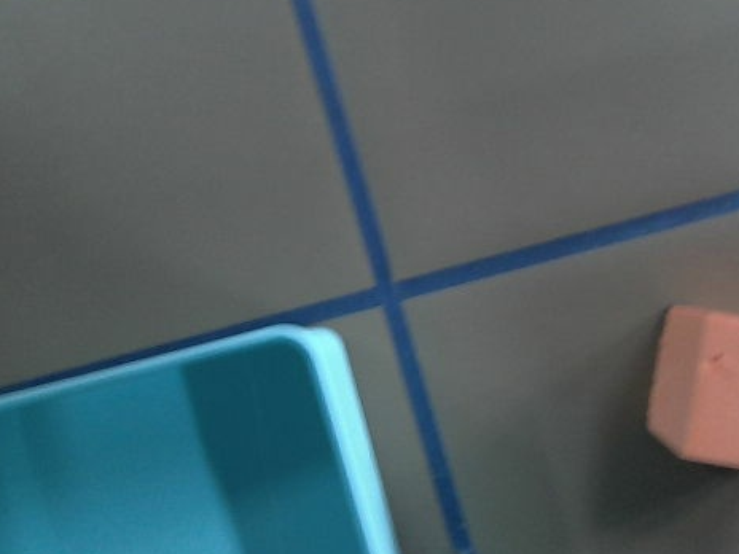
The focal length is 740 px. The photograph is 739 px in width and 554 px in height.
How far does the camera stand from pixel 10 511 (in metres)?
0.404

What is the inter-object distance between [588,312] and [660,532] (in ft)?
0.381

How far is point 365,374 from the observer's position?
1.246ft

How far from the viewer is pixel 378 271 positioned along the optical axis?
37.7 cm

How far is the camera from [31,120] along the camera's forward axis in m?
0.397

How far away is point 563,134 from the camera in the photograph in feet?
1.192

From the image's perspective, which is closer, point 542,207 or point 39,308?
point 542,207

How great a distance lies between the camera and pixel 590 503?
0.367m

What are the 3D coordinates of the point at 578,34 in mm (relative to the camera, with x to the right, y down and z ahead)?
(104, -120, 361)

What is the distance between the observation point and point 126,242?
0.393 m

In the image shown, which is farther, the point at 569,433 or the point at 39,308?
the point at 39,308

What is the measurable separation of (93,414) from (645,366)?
0.284 meters

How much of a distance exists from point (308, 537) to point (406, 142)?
0.208 m

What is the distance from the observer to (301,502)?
1.262 ft

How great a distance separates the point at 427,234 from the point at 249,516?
172mm

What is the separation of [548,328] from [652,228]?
0.234 feet

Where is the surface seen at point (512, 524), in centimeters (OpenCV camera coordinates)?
(7.2, 12.6, 37.3)

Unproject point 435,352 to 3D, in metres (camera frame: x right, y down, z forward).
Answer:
(0.034, 0.038, 0.375)

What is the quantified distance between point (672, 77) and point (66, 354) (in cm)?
34.0

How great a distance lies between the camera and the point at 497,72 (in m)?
0.366
